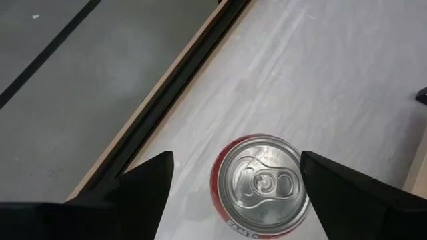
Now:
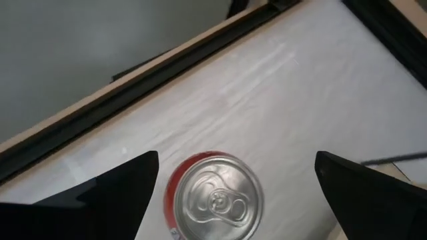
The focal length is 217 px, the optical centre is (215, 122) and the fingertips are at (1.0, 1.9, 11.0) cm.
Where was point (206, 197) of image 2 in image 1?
[248, 182]
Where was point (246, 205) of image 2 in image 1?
[291, 177]
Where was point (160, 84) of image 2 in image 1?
[178, 93]
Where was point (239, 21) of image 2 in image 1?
[230, 0]
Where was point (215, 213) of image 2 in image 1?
[262, 195]
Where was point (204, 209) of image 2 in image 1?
[250, 193]
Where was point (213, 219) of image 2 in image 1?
[263, 200]
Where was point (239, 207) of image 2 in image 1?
[285, 181]
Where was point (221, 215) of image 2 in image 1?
[270, 195]
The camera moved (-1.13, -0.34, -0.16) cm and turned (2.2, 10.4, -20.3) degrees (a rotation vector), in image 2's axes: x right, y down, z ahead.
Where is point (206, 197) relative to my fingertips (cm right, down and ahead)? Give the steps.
Same point in image 1: (248, 182)
Lens distortion: small
With the camera's turn undone = (248, 182) rotated by (-2.2, -10.4, 20.3) degrees = (185, 192)
Parallax in x = 185 - 206 = -21 px
Pixels from centre = 185 - 215 = -30 px
Depth = (focal length · move right - pixels from centre · move ahead) / parallax = (217 · (-1.13) - (-30) · (-0.16)) / (-21) = (-245.21 - 4.8) / (-21) = -250.01 / (-21) = 11.9 cm
Right of the camera = (x - centre x) · depth / focal length = (206 - 215) · 11.9 / 217 = -0.5 cm
Down from the camera = (y - centre y) · depth / focal length = (197 - 122) · 11.9 / 217 = 4.1 cm
From the fingertips = (right, down, depth) - fingertips = (-0.5, 4.1, 11.9) - (1.0, 1.9, 11.0) = (-1.5, 2.2, 0.9) cm
Between the fingers? no
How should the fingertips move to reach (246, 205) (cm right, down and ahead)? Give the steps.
Same point in image 1: (291, 177)
Lens distortion: small
With the camera's turn undone = (291, 177) rotated by (-2.2, -10.4, 20.3) degrees = (226, 199)
Parallax in x = 226 - 246 = -20 px
Pixels from centre = 226 - 215 = 11 px
Depth = (focal length · move right - pixels from centre · move ahead) / parallax = (217 · (-1.13) - 11 · (-0.16)) / (-20) = (-245.21 - (-1.76)) / (-20) = -243.45 / (-20) = 12.2 cm
Right of the camera = (x - centre x) · depth / focal length = (246 - 215) · 12.2 / 217 = 1.7 cm
Down from the camera = (y - centre y) · depth / focal length = (205 - 122) · 12.2 / 217 = 4.7 cm
From the fingertips = (right, down, depth) - fingertips = (1.7, 4.7, 12.2) - (1.0, 1.9, 11.0) = (0.7, 2.8, 1.2) cm
Between the fingers? no
